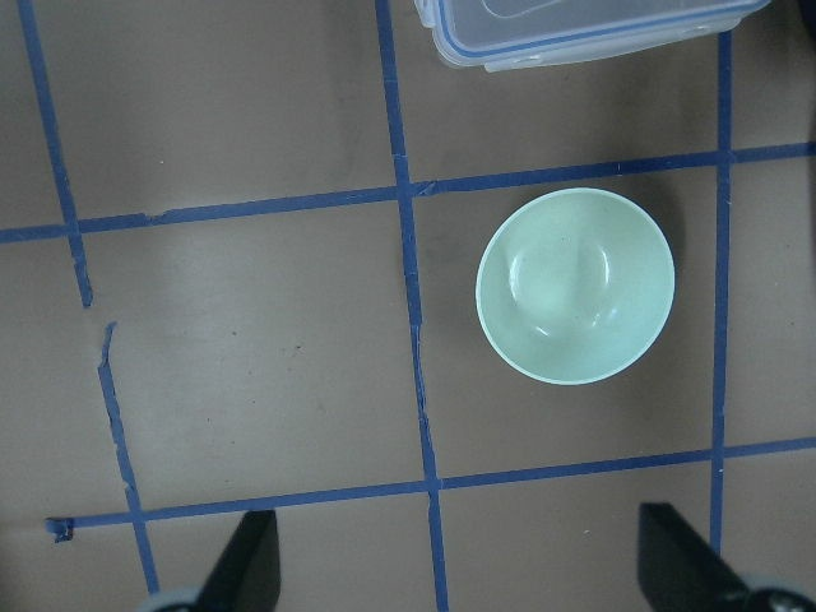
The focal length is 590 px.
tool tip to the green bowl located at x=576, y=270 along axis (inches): 11.7
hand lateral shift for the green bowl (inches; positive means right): 4.4
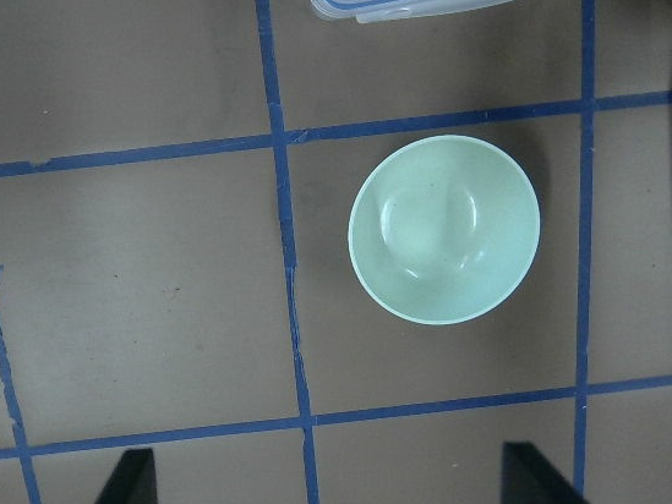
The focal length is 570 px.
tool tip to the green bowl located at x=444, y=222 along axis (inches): 11.6
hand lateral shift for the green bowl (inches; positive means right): 4.5
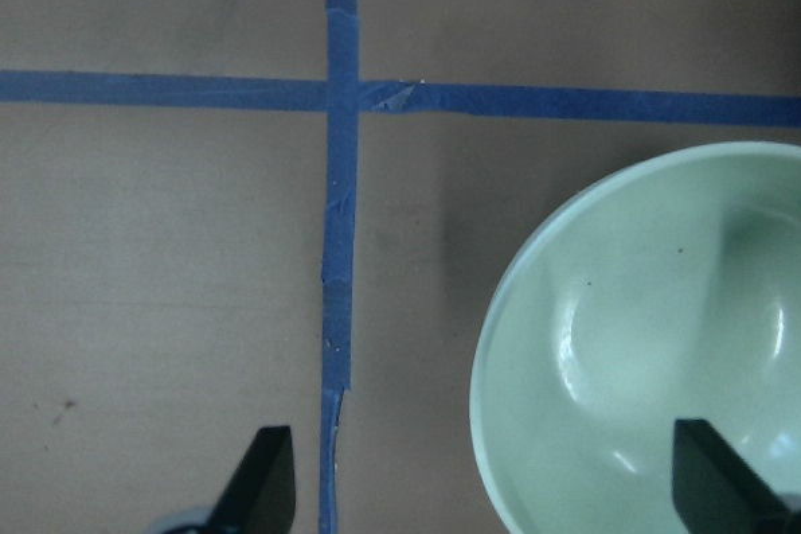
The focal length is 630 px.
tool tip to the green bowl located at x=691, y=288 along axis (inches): 2.2
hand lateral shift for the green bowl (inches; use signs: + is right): 3.0
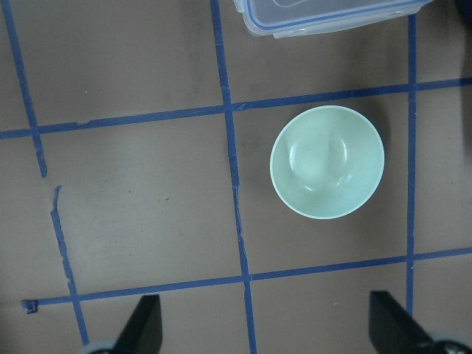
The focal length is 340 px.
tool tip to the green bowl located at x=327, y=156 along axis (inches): 11.7
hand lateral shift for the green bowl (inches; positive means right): 4.1
